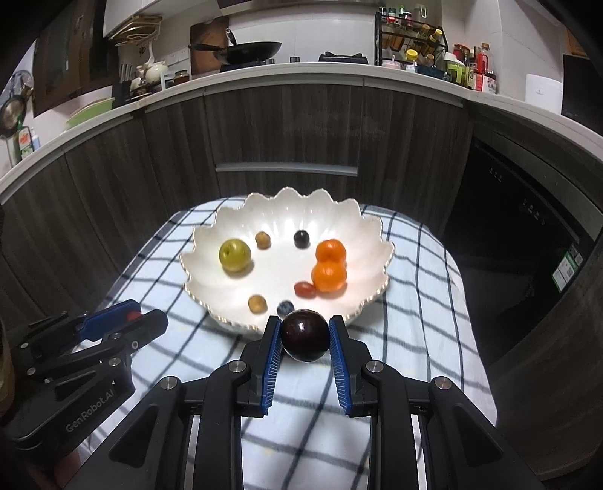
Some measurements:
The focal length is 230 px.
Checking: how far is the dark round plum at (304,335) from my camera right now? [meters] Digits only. 0.107
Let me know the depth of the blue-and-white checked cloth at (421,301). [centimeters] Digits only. 29.7
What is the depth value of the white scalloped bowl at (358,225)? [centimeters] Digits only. 35.7
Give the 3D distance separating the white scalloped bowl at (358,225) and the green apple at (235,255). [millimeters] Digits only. 192
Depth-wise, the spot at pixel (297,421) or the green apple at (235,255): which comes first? spot at pixel (297,421)
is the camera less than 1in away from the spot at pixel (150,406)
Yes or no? no
